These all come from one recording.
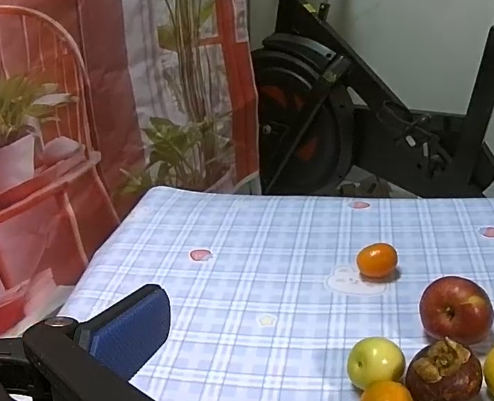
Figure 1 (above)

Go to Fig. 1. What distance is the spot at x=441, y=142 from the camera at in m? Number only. 1.174
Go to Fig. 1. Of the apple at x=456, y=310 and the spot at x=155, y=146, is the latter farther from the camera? yes
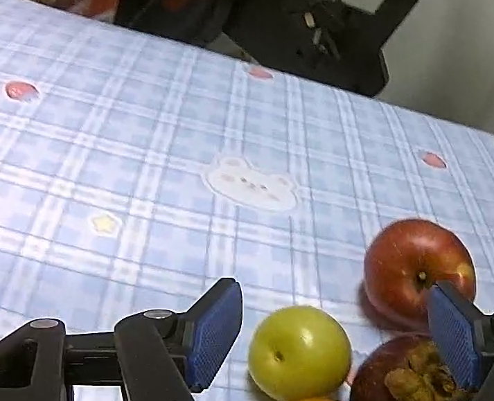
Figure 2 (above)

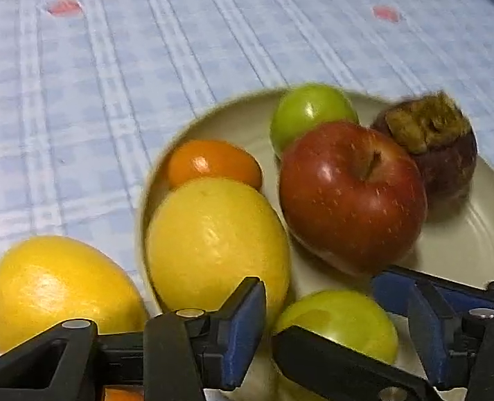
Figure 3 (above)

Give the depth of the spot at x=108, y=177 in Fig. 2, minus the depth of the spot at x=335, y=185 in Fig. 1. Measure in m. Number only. -1.117
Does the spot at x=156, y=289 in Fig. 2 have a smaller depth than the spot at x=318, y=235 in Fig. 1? yes
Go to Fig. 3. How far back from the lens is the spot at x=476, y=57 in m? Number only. 0.392
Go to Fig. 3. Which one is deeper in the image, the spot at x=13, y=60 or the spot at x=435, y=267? spot at x=13, y=60
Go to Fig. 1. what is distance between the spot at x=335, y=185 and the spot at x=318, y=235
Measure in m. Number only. 0.846
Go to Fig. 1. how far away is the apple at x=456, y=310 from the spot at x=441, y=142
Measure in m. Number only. 0.877
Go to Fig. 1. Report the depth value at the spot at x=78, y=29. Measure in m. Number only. 0.875
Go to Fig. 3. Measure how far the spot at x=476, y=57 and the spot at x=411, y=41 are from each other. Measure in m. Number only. 0.061
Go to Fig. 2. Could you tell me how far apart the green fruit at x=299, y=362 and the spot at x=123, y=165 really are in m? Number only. 0.157
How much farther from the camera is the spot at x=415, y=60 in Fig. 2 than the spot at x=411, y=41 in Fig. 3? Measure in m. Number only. 0.810
